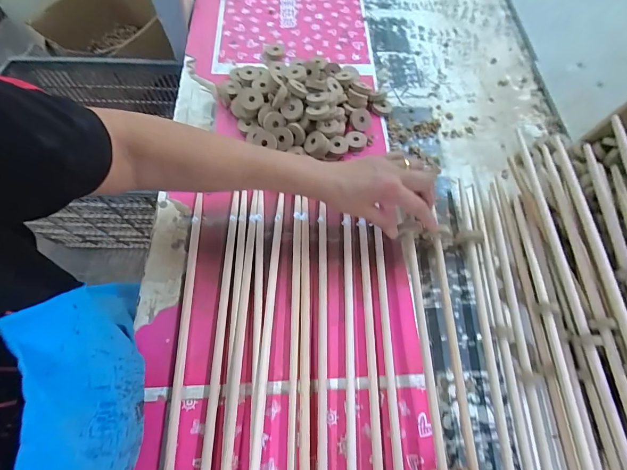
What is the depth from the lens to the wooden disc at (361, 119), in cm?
50.4
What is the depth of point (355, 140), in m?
0.491
